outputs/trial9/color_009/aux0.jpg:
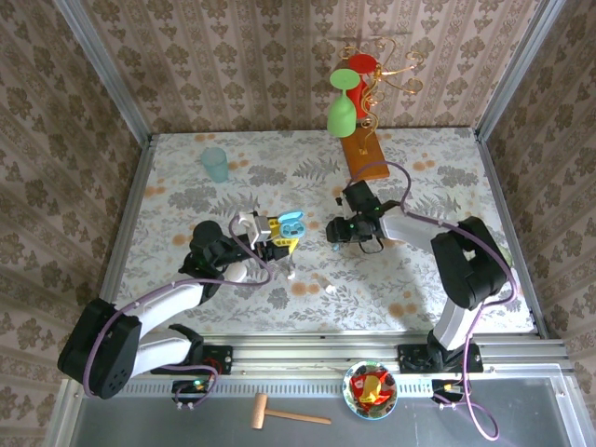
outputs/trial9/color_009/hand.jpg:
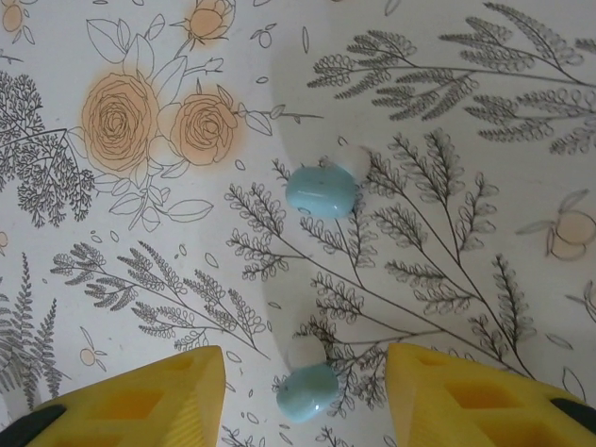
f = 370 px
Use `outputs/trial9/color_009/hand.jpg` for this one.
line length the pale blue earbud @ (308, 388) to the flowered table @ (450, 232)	64 millimeters
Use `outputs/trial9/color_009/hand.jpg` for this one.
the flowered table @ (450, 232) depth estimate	108 millimeters
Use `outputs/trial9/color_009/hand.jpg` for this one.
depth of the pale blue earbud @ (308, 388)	113 millimeters
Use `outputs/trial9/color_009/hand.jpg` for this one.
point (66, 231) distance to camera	163 millimeters
